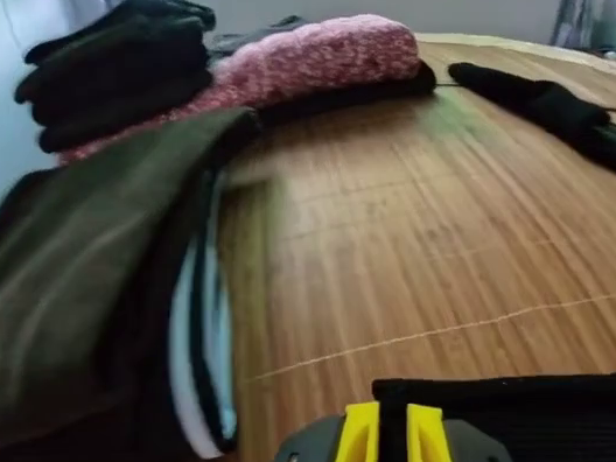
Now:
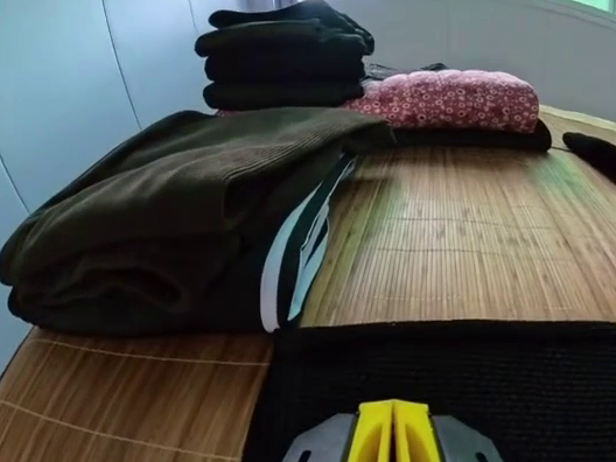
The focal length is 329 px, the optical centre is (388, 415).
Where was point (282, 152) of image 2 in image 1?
[138, 237]
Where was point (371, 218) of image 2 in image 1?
[265, 245]
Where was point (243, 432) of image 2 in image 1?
out of view
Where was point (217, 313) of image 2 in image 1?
[149, 457]
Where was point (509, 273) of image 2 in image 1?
[440, 282]
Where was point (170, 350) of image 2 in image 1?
out of view
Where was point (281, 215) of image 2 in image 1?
[167, 310]
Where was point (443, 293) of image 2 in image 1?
[378, 335]
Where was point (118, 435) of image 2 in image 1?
out of view
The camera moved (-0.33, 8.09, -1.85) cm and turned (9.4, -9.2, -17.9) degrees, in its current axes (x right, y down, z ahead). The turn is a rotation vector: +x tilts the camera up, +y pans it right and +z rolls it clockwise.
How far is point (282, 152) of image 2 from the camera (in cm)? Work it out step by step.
Match in image 1: (138, 237)
Lens distortion: too large to triangulate
Estimated depth ≈ 18.0 cm
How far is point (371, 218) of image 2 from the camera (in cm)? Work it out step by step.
Match in image 1: (265, 245)
Lens distortion: too large to triangulate
Estimated depth ≈ 31.2 cm
